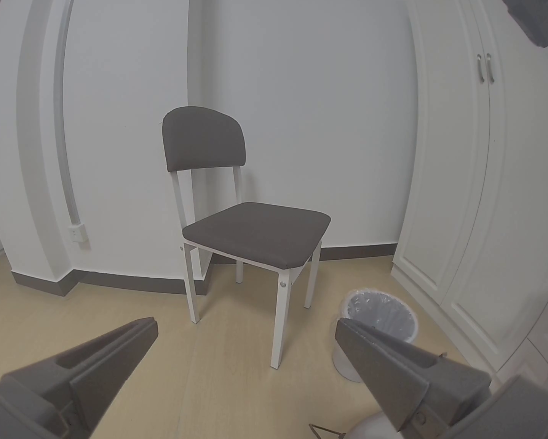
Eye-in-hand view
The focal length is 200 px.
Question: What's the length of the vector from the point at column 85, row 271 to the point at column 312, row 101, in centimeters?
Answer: 151.3 centimeters

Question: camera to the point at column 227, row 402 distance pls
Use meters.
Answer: 0.429 meters

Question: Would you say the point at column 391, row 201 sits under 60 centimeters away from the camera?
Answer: nope

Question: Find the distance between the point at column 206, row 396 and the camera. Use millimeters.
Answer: 437 millimeters

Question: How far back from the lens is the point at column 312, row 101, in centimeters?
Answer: 91.7 centimeters

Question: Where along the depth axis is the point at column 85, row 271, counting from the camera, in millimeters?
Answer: 745 millimeters

